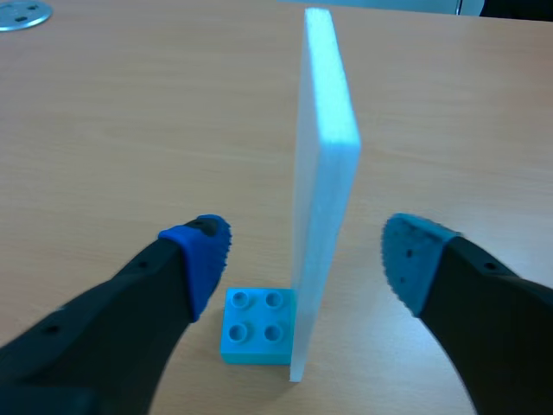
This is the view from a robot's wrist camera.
[request] I'd like the distance from the camera to the spot at pixel x=260, y=379. A rough figure will do.
[reply] approximately 15 cm
[request] From where this photo was taken, how far away is the spot at pixel x=426, y=333? A rough figure will do.
[reply] approximately 17 cm
[request] Work out how far the spot at pixel x=270, y=346 is from the camera's viewpoint. A rough figure will do.
[reply] approximately 14 cm
[request] Range to the spot at pixel x=437, y=115? A rough figure will do.
[reply] approximately 27 cm
[request] Give me the depth of the spot at pixel x=191, y=135. A rough figure will do.
[reply] approximately 25 cm
[request] Give me the depth of the spot at pixel x=49, y=296. A rough figure will do.
[reply] approximately 17 cm
[request] How far off is the spot at pixel x=287, y=154 from whoever took this picture? A rough figure will do.
[reply] approximately 24 cm
[request] Estimate the real-world distance between the spot at pixel x=287, y=154 and the spot at pixel x=426, y=333. A rough figure will do.
[reply] approximately 14 cm
